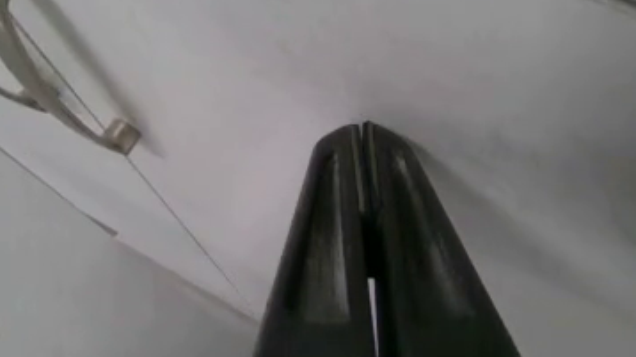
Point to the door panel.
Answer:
(590, 125)

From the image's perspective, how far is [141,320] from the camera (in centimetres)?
92.1

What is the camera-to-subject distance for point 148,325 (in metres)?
0.917

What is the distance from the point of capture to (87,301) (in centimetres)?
93.7

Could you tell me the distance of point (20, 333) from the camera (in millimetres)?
933
